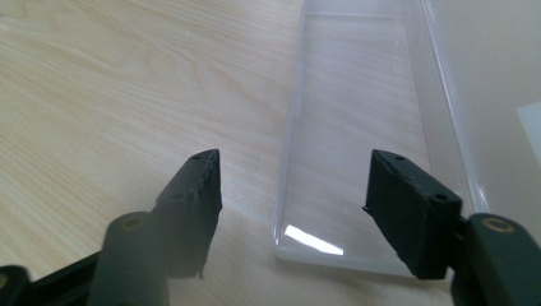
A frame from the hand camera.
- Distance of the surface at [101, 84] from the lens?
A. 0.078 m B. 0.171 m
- B.
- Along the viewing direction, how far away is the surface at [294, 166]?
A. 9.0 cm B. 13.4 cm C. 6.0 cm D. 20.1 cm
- B.
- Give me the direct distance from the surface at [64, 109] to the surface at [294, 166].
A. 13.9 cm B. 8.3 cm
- A.
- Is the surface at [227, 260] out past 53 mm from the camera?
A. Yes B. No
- A.
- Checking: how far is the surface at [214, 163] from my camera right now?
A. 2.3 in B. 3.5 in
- B.
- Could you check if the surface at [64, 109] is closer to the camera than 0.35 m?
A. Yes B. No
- A.
